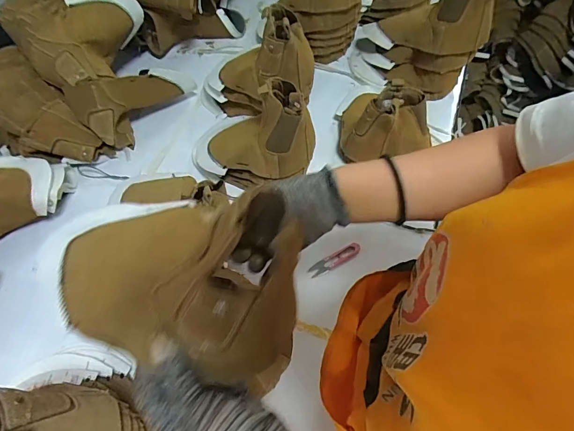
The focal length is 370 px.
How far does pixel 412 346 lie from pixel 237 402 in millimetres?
140

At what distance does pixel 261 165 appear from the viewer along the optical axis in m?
0.687

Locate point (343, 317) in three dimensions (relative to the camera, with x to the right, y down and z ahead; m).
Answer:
(0.073, 0.130, 0.472)

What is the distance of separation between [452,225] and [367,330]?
0.191 metres

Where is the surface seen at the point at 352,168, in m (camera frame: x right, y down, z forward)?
(0.065, -0.046, 0.365)

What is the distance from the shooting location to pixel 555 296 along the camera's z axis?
0.185m

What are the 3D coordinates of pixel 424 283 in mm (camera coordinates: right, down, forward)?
(111, 55, 298)

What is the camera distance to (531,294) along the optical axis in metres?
0.198

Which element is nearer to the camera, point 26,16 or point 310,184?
point 310,184

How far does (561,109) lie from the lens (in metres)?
0.293

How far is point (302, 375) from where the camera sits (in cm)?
61.8

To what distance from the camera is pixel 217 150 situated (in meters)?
0.729

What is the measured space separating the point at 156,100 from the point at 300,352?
2.028 feet

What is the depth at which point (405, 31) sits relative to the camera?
820 mm

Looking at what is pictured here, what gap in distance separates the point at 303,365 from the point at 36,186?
57.9cm

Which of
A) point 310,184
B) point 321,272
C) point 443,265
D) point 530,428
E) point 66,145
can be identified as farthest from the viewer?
point 66,145

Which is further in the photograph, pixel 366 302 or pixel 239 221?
pixel 366 302

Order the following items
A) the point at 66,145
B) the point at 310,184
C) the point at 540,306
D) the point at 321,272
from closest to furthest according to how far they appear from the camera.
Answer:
1. the point at 540,306
2. the point at 310,184
3. the point at 321,272
4. the point at 66,145

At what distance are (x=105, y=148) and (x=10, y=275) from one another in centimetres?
30.8

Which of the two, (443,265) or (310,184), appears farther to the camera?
(310,184)

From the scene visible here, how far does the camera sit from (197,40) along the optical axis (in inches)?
39.72

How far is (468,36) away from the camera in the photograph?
0.745 m

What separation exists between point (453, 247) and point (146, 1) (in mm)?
892
